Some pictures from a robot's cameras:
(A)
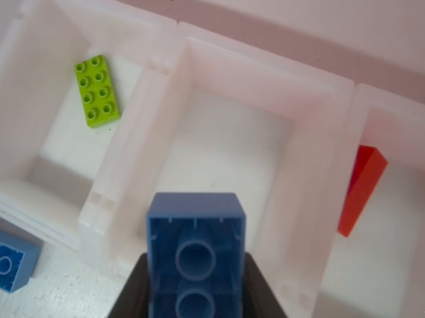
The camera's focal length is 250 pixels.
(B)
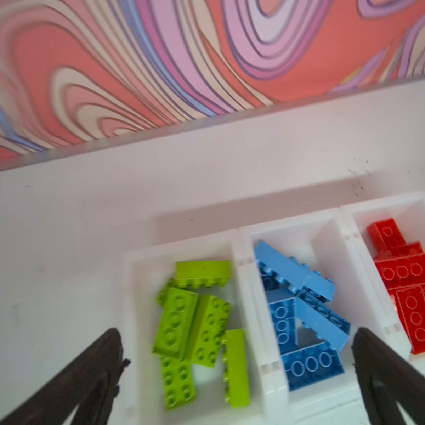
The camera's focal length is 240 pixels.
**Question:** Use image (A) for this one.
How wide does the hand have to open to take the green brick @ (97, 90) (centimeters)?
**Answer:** That'd be about 3 cm.

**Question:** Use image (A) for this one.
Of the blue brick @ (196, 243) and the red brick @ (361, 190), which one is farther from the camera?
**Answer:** It would be the red brick.

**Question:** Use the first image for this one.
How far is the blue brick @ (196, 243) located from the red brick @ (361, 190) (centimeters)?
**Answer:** Roughly 17 cm in a straight line.

